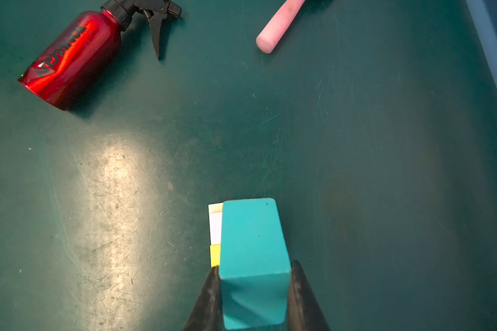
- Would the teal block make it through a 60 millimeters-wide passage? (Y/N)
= Y.
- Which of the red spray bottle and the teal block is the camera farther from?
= red spray bottle
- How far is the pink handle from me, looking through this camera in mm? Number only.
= 267
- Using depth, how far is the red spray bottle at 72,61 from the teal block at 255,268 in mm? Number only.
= 280
